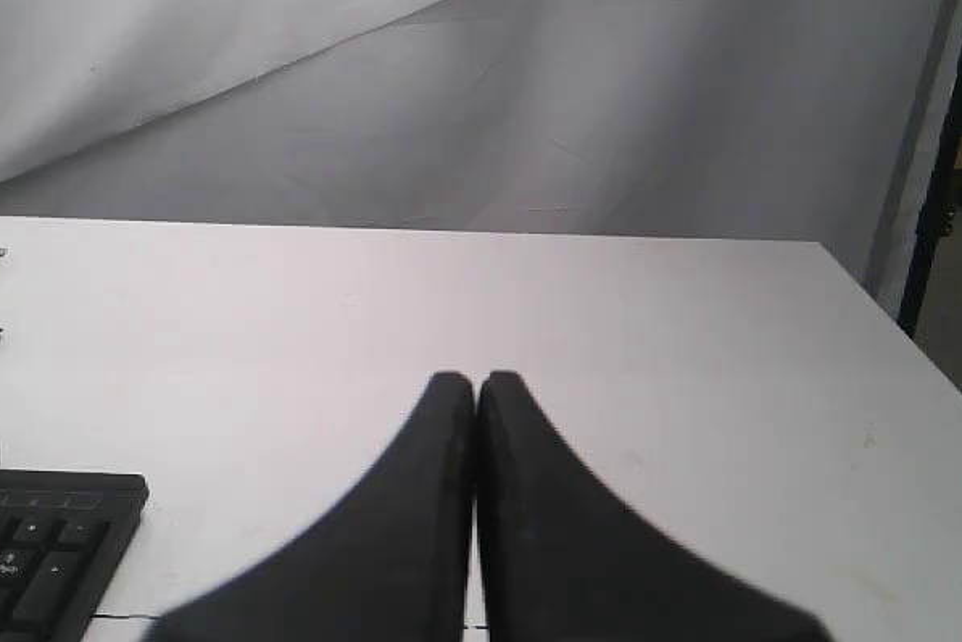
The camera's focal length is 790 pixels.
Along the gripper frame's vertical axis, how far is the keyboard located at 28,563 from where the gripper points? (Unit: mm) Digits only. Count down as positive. 159
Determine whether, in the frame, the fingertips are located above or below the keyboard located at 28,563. above
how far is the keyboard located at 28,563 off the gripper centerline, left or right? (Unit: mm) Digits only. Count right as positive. -175
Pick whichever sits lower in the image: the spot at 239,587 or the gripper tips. the spot at 239,587
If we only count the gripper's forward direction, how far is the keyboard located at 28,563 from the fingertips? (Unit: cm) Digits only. 16.0
